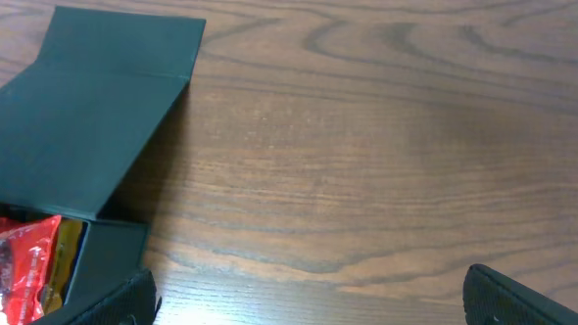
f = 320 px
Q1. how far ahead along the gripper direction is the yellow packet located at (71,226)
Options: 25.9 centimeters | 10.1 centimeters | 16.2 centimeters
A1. 16.2 centimeters

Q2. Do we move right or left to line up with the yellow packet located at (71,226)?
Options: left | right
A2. left

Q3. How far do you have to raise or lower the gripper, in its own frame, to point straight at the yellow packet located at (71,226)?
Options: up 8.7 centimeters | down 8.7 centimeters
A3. down 8.7 centimeters

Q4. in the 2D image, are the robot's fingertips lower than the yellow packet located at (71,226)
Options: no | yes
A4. yes

